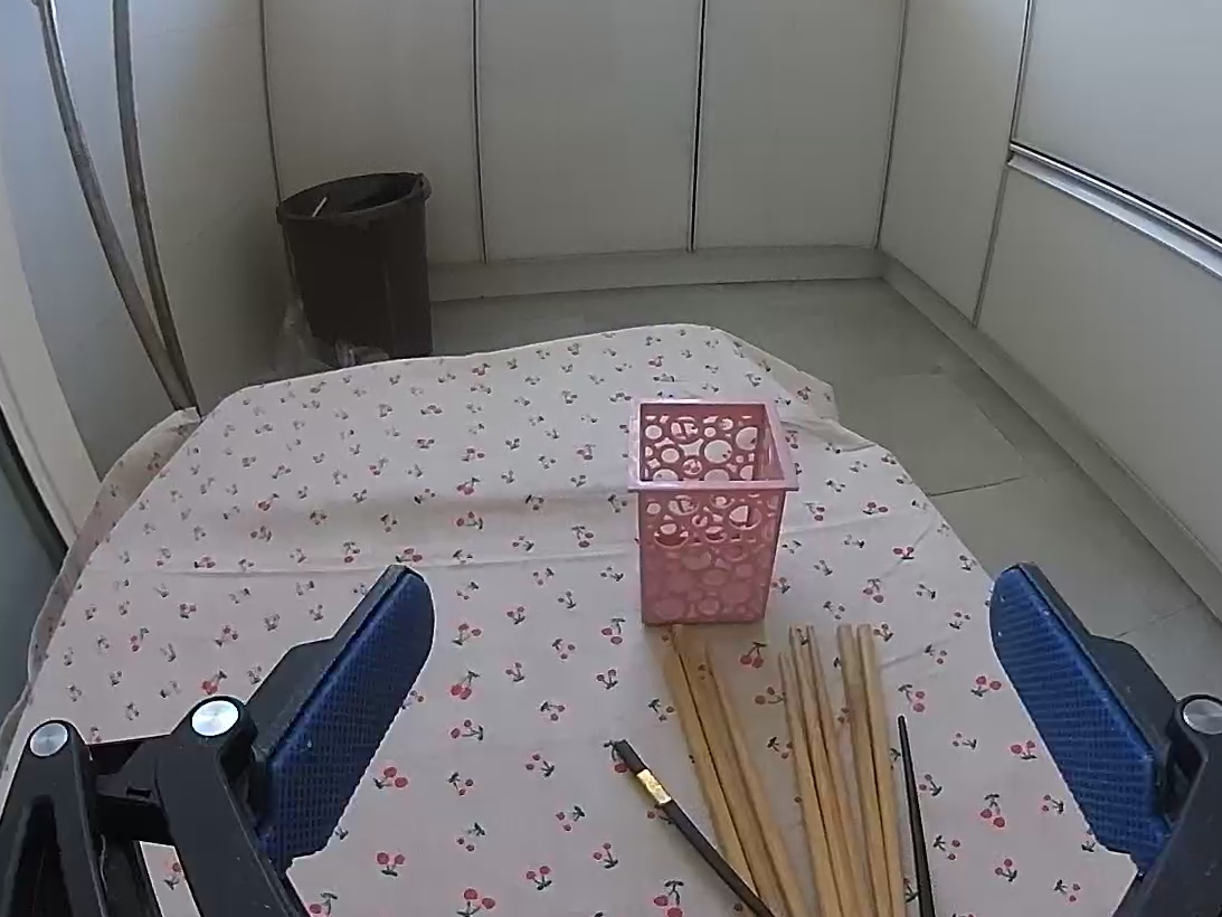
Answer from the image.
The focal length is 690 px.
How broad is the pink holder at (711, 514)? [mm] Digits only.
70
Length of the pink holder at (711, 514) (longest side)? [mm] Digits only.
123
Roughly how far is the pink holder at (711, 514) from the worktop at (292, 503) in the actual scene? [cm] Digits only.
30.2
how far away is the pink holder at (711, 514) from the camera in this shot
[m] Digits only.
0.322
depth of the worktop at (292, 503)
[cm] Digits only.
40.6
